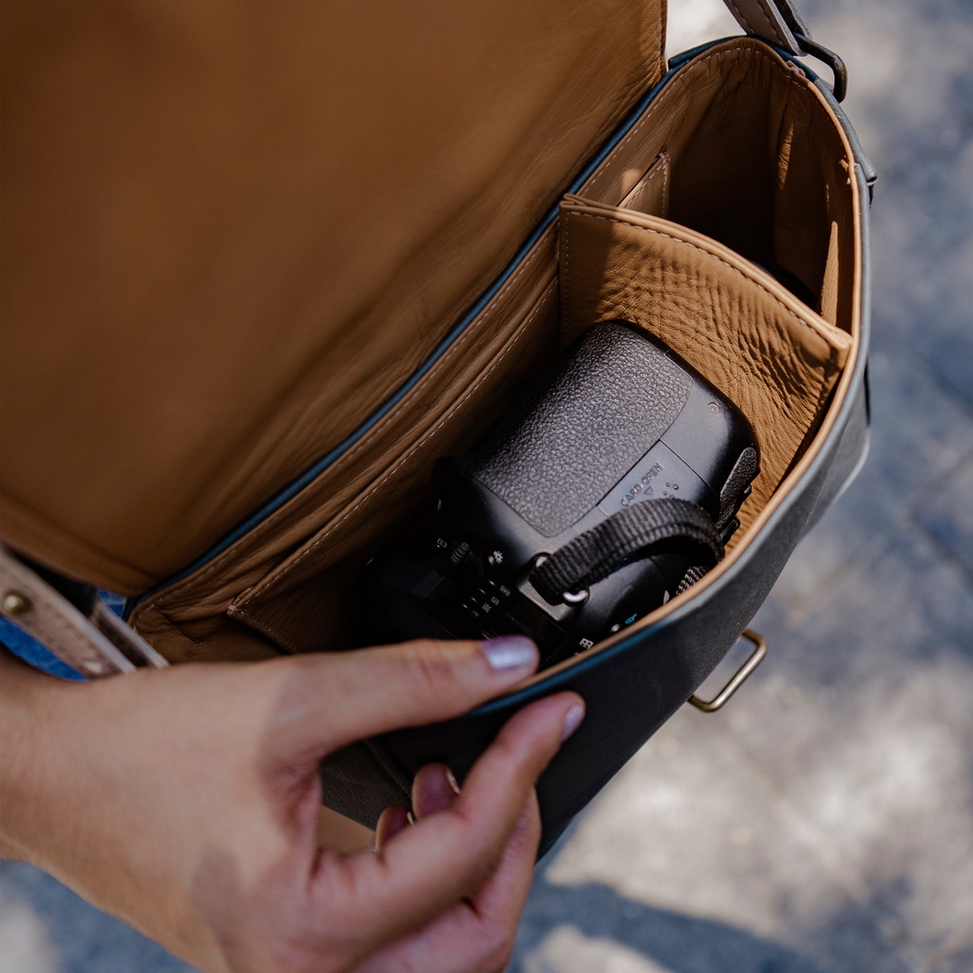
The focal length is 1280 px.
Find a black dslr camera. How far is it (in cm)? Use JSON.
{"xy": [571, 505], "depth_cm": 35.8}
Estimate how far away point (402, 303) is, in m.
0.36
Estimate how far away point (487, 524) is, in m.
0.36
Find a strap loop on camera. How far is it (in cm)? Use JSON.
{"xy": [627, 545], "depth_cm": 32.4}
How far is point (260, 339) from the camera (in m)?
0.33
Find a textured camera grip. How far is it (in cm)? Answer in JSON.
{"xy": [581, 426], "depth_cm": 37.3}
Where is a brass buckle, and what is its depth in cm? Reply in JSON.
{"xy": [736, 676], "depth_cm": 40.8}
